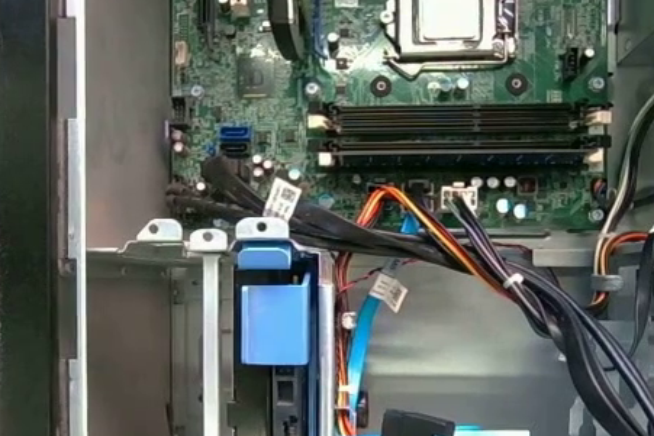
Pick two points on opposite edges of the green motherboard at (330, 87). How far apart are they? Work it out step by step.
Real size ≈ 24.4 cm
Endpoints: (173, 87), (608, 87)
Size in the image = 608 - 173 = 435 px
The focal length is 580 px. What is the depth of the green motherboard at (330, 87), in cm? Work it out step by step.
Distance from the camera = focal length × real size / size in the image = 580 × 24.4 / 435 = 32.5 cm
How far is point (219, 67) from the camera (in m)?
0.33
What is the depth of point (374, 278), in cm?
30.8
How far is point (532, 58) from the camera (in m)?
0.32
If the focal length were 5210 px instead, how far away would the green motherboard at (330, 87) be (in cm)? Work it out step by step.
Distance from the camera = focal length × real size / size in the image = 5210 × 24.4 / 435 = 292.2 cm
